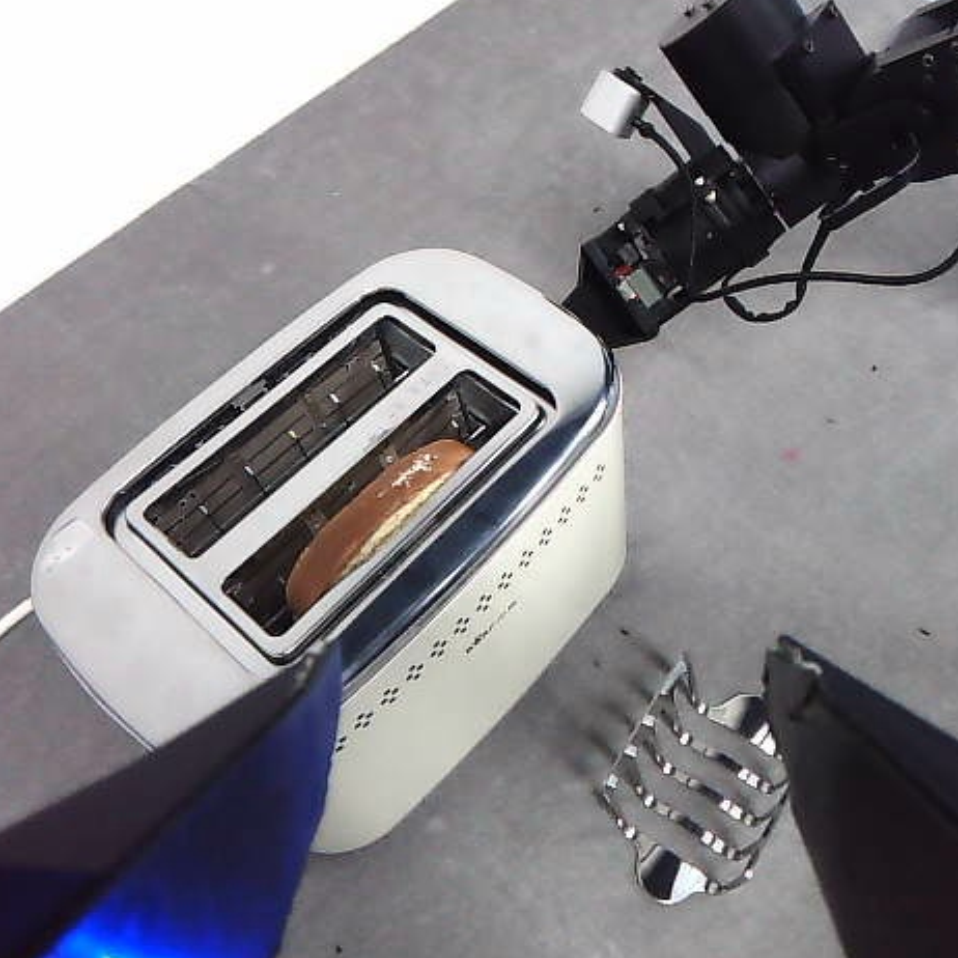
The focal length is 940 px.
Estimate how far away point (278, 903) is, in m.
0.108
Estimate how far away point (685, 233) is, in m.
0.512
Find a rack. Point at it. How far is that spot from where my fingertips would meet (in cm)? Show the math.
Where the fingertips would meet: at (556, 672), depth ≈ 13.3 cm
Rack: at (691, 799), depth ≈ 48.6 cm
Forward = object depth - fingertip depth = 48.6 - 13.3 = 35.3 cm
Right of the fingertips ≈ 6.9 cm
Down from the fingertips ≈ 13.7 cm
Total distance = √(forward² + right² + down²) = √(35.3² + 6.9² + 13.7²) = 38.5 cm
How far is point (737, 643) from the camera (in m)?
0.531
